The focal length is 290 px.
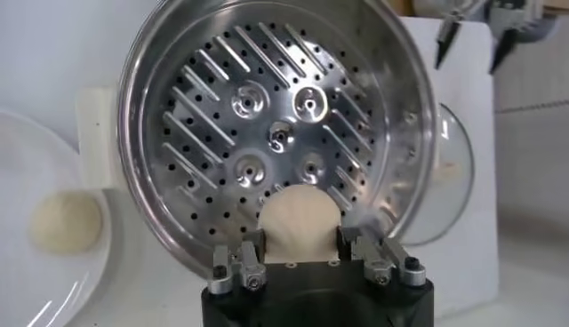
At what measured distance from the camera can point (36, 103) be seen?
1.214 ft

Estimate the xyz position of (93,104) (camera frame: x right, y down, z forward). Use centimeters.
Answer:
(-15.1, -5.1, 22.7)

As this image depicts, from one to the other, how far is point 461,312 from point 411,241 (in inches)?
8.02

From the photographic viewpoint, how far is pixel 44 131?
14.16 inches

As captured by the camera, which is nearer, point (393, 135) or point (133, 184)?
point (133, 184)

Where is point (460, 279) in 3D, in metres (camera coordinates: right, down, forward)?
(0.365, 0.231, 0.609)

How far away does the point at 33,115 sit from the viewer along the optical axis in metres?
0.370

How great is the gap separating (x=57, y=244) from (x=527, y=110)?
3.798ft

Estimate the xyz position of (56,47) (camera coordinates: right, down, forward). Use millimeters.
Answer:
(-296, -156, 372)

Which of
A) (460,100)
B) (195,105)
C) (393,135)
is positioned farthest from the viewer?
(460,100)

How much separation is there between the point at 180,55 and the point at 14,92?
24.9cm

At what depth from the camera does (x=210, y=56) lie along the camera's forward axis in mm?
299

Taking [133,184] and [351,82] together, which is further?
[351,82]

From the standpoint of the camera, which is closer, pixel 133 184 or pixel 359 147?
pixel 133 184

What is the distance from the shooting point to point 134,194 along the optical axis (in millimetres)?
219

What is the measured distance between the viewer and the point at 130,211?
41.8cm

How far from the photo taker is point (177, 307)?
450 millimetres

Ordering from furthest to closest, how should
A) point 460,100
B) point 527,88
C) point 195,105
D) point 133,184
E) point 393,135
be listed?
point 527,88 > point 460,100 > point 393,135 > point 195,105 > point 133,184

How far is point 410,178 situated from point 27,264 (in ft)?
1.605

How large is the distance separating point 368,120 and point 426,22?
1.142 ft

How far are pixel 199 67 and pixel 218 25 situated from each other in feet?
0.153

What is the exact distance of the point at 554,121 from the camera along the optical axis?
79.8cm

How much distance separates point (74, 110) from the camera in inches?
15.13
